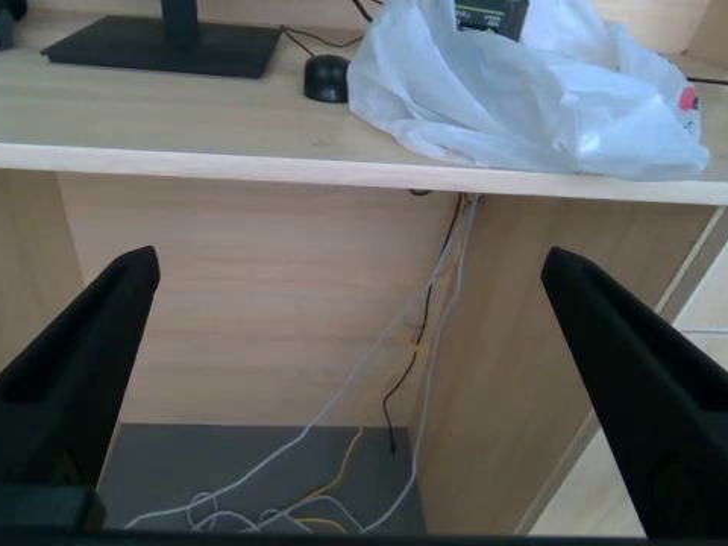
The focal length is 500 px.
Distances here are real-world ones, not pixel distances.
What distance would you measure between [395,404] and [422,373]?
0.397 feet

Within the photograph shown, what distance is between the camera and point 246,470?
112.8 centimetres

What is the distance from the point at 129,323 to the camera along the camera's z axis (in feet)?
0.34

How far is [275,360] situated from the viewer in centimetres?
110.4

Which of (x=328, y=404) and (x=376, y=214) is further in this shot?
(x=328, y=404)

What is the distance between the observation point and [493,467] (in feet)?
2.66

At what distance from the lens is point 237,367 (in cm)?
110.7

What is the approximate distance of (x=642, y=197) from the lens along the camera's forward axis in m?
0.39

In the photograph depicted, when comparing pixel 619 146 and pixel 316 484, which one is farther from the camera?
pixel 316 484

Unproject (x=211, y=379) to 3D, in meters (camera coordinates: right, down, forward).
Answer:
(-0.357, 0.251, 1.125)

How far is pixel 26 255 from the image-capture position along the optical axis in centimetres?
72.0

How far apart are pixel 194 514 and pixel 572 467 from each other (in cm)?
80.5

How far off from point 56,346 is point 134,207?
0.84 meters

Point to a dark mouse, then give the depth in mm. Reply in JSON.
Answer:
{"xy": [326, 76], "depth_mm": 460}

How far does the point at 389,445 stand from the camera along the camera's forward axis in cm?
122.1

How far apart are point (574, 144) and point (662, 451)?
0.24 meters

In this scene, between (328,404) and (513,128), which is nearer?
(513,128)

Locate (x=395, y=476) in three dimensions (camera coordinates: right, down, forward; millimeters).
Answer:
(70, 482, 1171)
